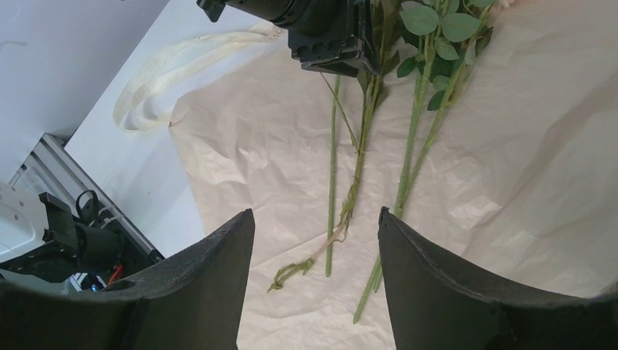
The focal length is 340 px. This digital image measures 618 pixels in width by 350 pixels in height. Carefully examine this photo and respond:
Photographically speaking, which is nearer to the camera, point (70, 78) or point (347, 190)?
point (347, 190)

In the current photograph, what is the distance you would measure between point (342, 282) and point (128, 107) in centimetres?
45.5

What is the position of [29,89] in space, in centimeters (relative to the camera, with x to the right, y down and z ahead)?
(-48.1, -14.8, 60.0)

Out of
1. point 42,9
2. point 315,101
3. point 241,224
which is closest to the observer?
point 241,224

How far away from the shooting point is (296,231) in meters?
0.415

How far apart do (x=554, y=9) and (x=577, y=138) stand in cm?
17.6

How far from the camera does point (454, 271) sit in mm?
81

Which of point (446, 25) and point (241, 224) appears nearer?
point (241, 224)

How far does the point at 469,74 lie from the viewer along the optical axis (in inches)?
15.14

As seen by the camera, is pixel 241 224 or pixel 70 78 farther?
pixel 70 78

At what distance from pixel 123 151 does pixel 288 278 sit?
0.356 meters

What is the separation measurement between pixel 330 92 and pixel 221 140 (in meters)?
0.161

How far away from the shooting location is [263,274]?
41.4cm

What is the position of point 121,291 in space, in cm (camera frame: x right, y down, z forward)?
(-3.6, 2.3, 6.7)

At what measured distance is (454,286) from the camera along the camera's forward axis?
0.071 metres

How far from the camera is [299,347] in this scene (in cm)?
37.5

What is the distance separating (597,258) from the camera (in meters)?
0.236

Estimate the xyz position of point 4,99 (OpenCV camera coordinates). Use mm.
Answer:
(-506, -125, 581)

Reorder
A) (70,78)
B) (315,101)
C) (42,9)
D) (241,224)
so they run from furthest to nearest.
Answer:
(70,78) → (42,9) → (315,101) → (241,224)

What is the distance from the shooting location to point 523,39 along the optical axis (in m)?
0.378

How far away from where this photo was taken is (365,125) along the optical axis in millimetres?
415

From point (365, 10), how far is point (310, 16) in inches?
2.64

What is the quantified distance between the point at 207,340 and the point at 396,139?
0.349 metres
